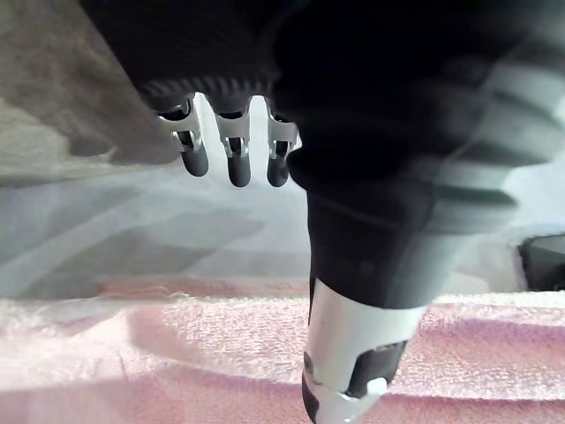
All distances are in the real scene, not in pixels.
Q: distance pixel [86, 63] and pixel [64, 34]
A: 0.5 in
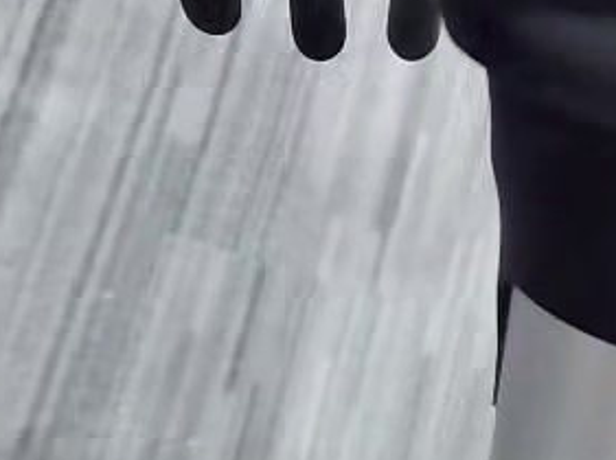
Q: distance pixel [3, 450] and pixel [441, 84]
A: 24.5 in
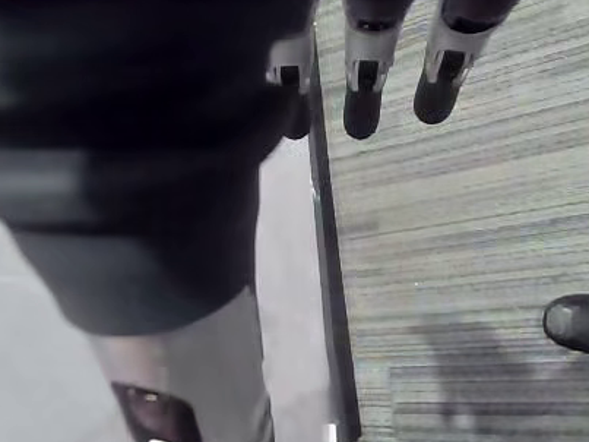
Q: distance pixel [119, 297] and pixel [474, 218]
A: 24.8 in
